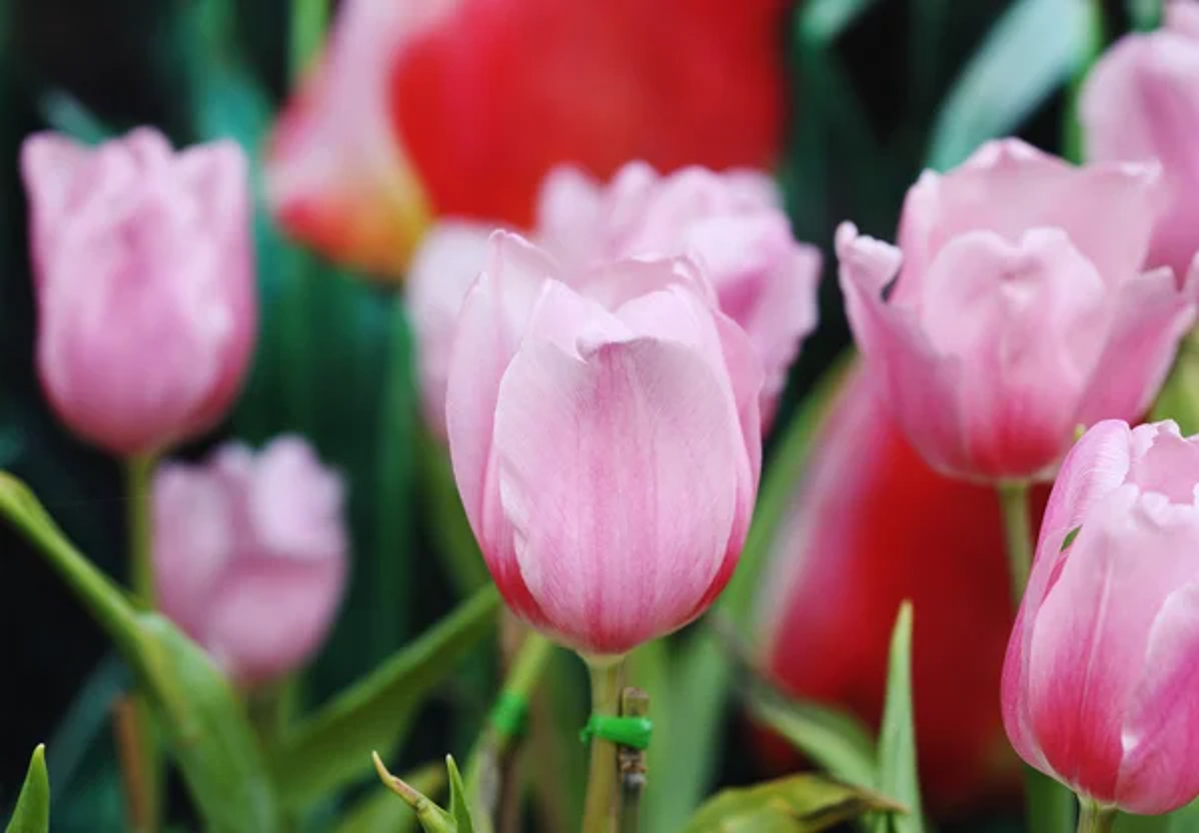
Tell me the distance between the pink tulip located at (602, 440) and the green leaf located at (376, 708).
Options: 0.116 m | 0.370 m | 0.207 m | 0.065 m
0.116 m

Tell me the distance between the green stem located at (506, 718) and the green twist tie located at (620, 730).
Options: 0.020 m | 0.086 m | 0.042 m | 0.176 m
0.042 m

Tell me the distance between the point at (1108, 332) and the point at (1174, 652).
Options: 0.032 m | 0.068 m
0.068 m

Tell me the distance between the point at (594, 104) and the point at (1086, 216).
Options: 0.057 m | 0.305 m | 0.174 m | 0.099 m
0.174 m

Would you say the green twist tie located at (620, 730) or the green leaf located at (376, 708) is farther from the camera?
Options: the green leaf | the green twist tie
the green leaf

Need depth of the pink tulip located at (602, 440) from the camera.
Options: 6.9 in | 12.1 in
12.1 in

